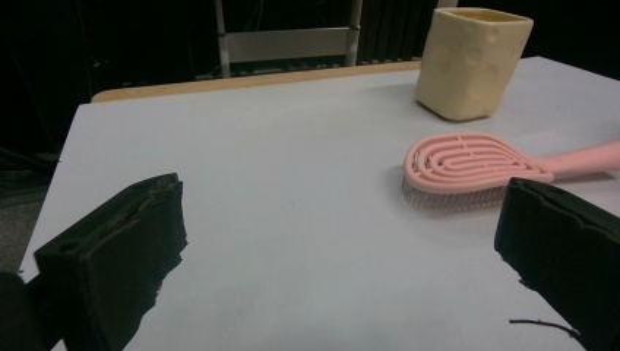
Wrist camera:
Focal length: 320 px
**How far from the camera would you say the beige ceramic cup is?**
33.0 cm

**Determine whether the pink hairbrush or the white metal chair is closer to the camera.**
The pink hairbrush

